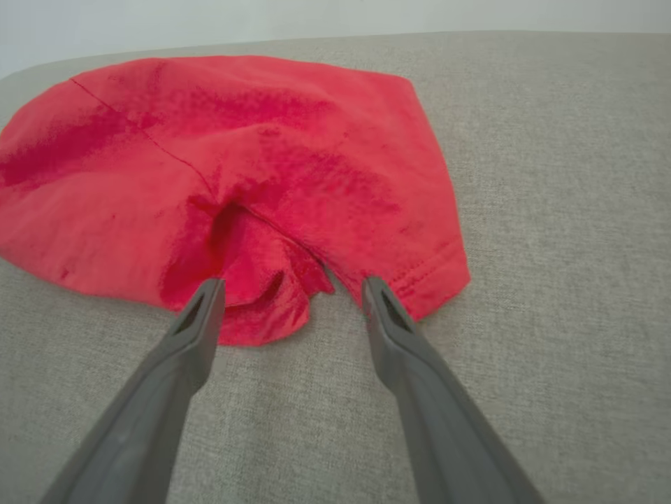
### Which one is deeper in the image, the spot at pixel column 353, row 129 or the spot at pixel column 286, row 406?
spot at pixel column 353, row 129

### Tell me the distance between the camera and the spot at pixel column 277, row 92. In centimeters, please. Just the number.
17.9

### What's the depth of the spot at pixel column 207, row 269 in this frame? In centimeters, please. Just the number.
15.2

### For this image, is the spot at pixel column 87, row 411 less than 10cm away from the camera?
Nope.

### Camera-to-spot at pixel column 398, row 259 range? In centimeters, please. Just the number.
14.6

### Please tell me the depth of the spot at pixel column 471, row 330 as seen from the camera. In centimeters, please. Just the number.
14.7

### From the spot at pixel column 87, row 411, how far is the spot at pixel column 277, row 92? In centimeters, please. Just the number.
17.9

